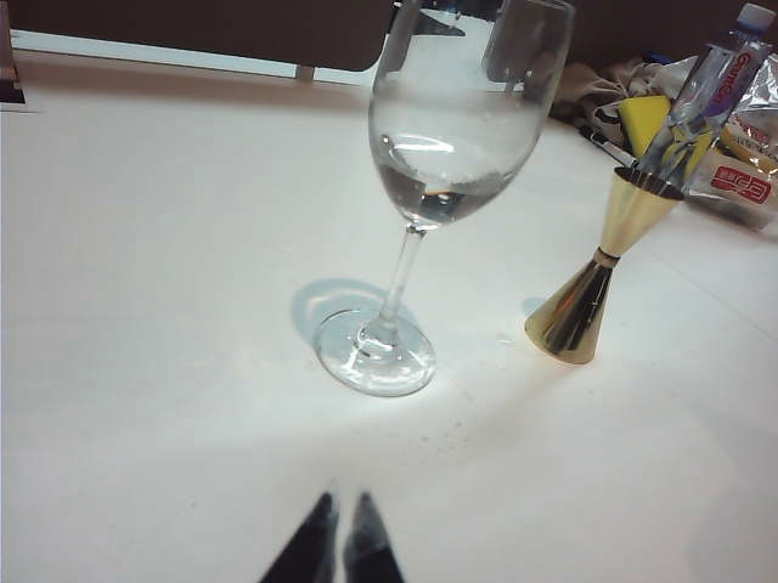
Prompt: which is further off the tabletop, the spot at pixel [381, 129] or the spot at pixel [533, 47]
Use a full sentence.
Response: Of the spot at pixel [381, 129] and the spot at pixel [533, 47], the spot at pixel [533, 47] is higher.

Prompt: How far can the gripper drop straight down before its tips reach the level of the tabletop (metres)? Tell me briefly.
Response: The fingertips are 0.130 m off the tabletop.

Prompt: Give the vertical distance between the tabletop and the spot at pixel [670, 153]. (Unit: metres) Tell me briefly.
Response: The spot at pixel [670, 153] is 0.145 m above the tabletop.

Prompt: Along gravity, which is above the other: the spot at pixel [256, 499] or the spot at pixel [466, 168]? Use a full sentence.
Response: Of the spot at pixel [256, 499] and the spot at pixel [466, 168], the spot at pixel [466, 168] is higher.

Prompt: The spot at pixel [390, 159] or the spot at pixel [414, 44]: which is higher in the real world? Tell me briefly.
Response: The one that's higher is the spot at pixel [414, 44].

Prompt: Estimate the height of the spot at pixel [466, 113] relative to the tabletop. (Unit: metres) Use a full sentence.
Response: Measured up from the tabletop, the spot at pixel [466, 113] is at 0.155 m.

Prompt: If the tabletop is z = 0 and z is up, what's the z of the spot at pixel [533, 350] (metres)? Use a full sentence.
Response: Measured up from the tabletop, the spot at pixel [533, 350] is at 0.000 m.

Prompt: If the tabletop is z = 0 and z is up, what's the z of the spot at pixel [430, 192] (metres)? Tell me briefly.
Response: The spot at pixel [430, 192] is 0.121 m above the tabletop.

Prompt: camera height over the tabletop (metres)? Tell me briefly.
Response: The lens's height over the tabletop is 0.216 m.

